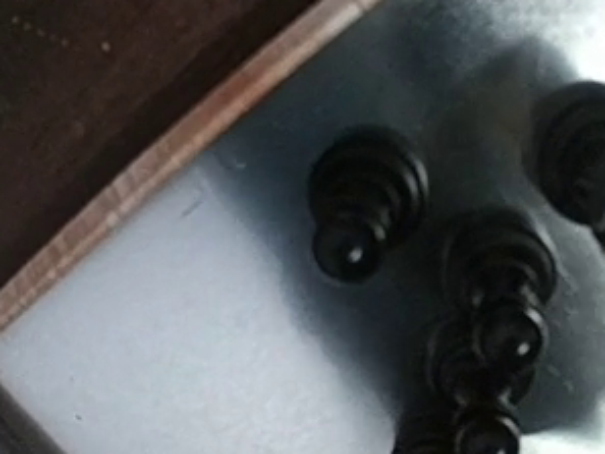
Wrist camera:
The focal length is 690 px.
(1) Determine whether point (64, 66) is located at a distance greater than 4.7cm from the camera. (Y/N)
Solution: Y
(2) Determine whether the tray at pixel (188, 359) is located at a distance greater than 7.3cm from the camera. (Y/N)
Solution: Y
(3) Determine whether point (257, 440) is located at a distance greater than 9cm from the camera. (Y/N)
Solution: Y
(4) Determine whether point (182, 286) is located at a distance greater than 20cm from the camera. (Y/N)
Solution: N
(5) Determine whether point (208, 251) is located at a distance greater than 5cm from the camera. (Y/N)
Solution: Y
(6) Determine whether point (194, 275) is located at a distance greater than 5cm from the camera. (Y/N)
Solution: Y
